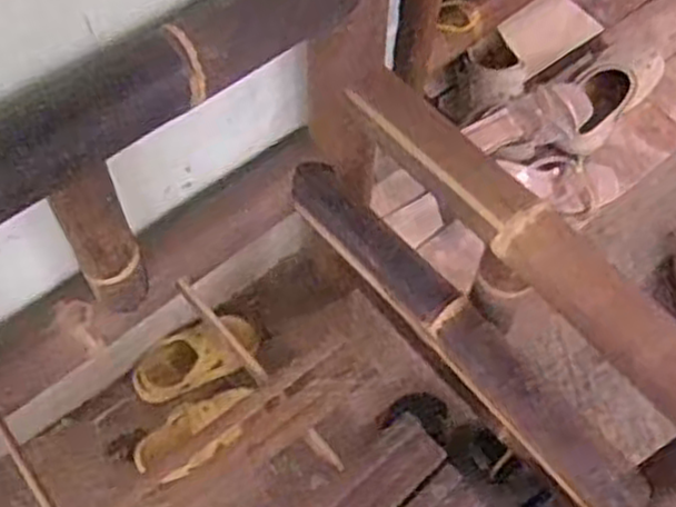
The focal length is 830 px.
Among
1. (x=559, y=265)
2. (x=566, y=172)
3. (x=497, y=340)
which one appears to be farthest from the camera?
(x=566, y=172)

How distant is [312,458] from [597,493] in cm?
26.6

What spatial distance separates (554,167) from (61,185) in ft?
2.695

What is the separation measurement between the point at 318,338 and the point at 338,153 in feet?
1.184

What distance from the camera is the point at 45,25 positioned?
2.094ft

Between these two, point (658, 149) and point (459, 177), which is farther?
point (658, 149)

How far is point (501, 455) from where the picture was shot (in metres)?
1.087

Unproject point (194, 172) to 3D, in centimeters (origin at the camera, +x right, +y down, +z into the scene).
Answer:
(-15.8, -8.9, 90.4)

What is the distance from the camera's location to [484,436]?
1.112 metres

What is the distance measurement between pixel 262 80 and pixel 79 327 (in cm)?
31.8

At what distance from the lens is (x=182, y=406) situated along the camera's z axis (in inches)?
44.34

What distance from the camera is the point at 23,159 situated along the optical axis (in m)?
0.661

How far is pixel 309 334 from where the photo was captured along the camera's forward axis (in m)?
1.205

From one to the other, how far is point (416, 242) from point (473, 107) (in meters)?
0.236

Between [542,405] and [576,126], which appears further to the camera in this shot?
[576,126]

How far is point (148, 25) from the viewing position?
0.637m

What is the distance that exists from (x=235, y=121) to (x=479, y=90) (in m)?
0.538

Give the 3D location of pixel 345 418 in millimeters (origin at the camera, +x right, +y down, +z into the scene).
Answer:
(9, 197, 988)

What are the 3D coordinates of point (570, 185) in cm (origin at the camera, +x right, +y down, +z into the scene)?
(35.7, -10.5, 127.7)

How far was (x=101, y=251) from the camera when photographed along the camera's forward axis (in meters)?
0.755

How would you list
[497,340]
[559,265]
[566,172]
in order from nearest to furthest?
[559,265], [497,340], [566,172]

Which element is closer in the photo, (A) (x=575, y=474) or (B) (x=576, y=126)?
(A) (x=575, y=474)

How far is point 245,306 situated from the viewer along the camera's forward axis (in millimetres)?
1192
